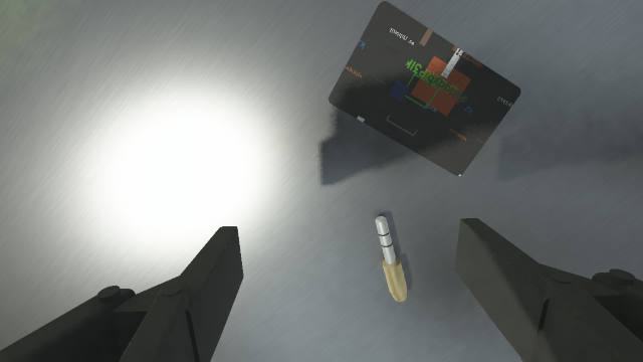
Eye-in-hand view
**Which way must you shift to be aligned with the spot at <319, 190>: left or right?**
left

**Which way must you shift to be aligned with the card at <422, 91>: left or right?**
right

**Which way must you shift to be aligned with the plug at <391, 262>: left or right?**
right

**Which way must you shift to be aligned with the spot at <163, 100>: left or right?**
left

